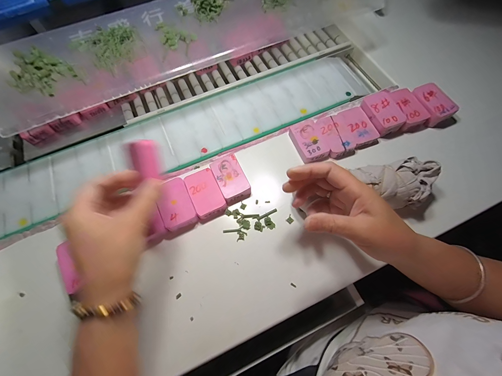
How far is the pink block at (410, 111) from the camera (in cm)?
40.6
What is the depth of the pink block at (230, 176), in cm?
36.2
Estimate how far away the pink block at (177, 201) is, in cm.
34.5
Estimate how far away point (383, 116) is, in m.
0.382
